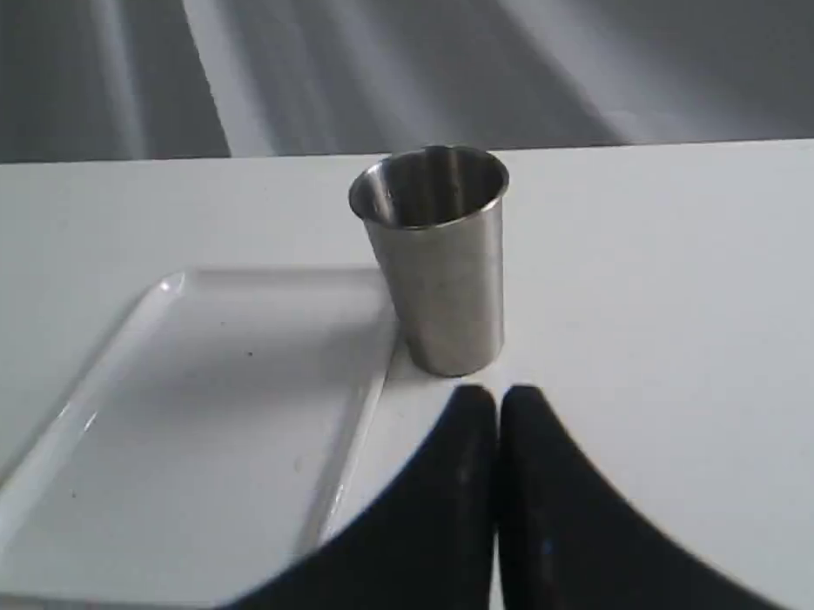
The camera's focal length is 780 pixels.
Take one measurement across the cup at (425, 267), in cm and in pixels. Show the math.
True size ≈ 13.7 cm
Opposite edges: (422, 369), (430, 146)
Apparent size = √((430 − 422)² + (369 − 146)²) = 223 px
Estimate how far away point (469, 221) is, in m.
0.41
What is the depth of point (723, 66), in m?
1.00
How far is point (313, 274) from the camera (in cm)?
58.1
